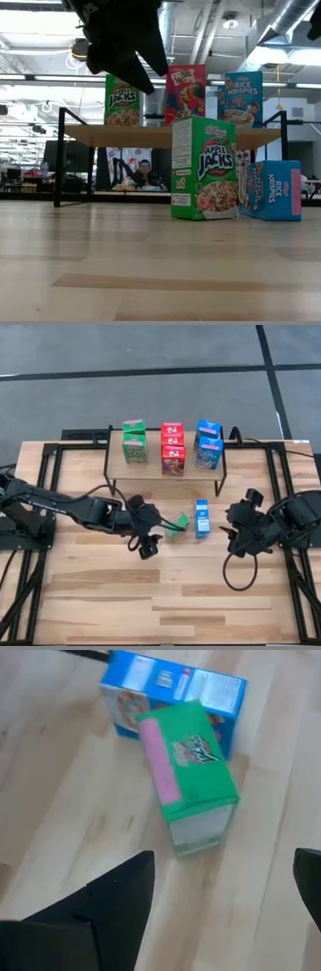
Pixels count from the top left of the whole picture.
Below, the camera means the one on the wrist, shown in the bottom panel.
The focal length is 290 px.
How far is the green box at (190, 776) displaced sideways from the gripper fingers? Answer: Left: 1.4 centimetres.
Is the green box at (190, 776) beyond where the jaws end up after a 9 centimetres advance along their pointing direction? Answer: Nope.
